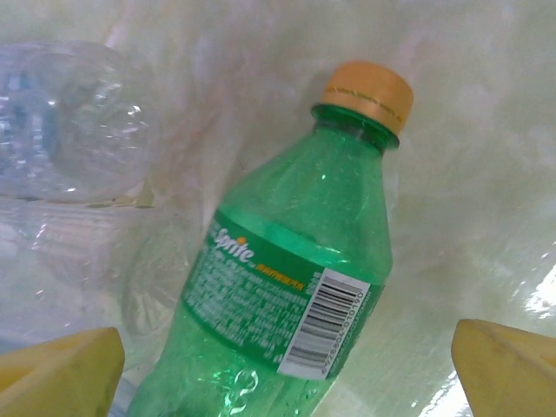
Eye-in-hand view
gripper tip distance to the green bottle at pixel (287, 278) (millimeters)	18
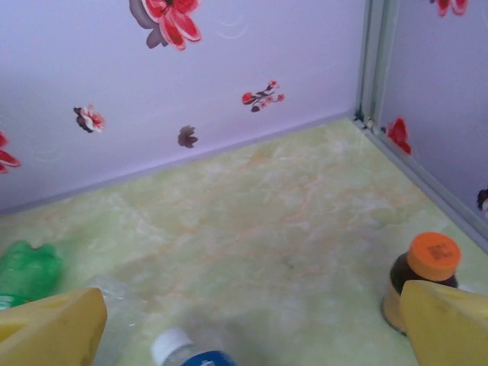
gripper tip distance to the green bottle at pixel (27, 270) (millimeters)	320
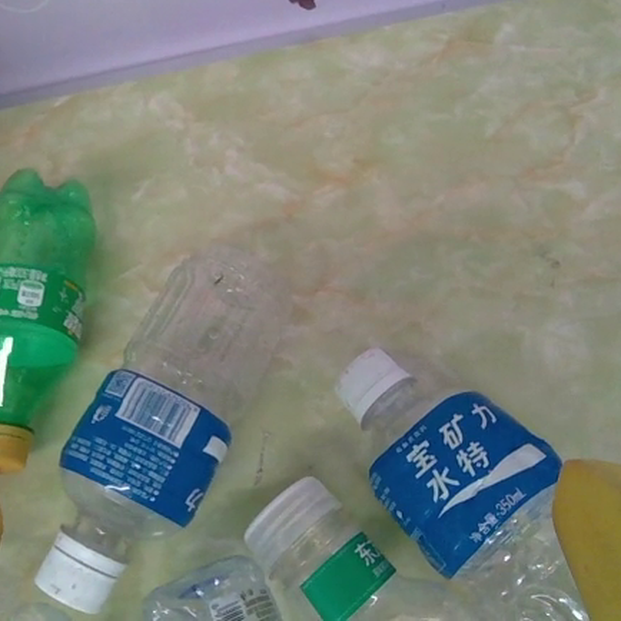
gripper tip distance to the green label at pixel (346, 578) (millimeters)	132
